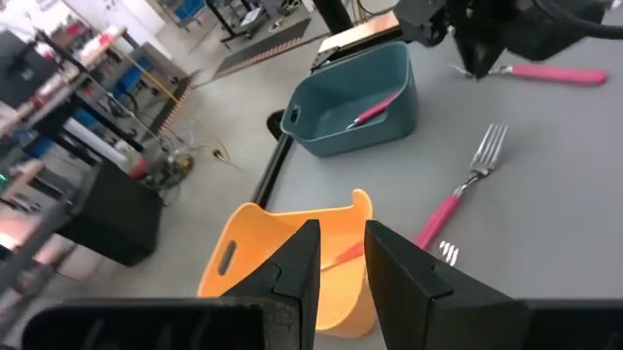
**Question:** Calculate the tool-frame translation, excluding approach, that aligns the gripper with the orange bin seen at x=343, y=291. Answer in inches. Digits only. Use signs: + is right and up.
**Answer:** [0.9, -7.3]

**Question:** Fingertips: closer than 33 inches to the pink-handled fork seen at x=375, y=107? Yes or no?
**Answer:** Yes

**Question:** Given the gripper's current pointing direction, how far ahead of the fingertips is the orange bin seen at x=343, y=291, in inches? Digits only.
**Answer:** 7.6

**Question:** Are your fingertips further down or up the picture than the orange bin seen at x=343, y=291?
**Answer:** Up

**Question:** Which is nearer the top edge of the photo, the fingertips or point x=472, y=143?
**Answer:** Point x=472, y=143

